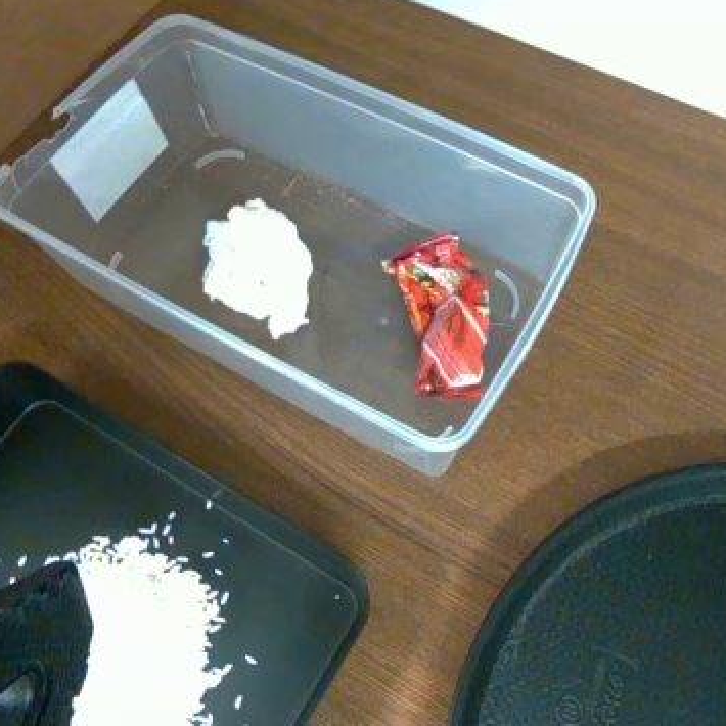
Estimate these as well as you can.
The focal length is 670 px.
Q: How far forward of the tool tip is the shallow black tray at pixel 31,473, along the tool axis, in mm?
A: 258 millimetres.
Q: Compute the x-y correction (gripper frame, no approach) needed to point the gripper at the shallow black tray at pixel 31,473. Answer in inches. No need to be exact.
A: Left 9 inches; down 7 inches.
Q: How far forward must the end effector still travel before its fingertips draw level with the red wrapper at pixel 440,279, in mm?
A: 336 millimetres.
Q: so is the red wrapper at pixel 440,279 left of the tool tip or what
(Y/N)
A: N.
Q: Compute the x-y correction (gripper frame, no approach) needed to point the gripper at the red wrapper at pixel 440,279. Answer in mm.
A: Right 14 millimetres; down 70 millimetres.
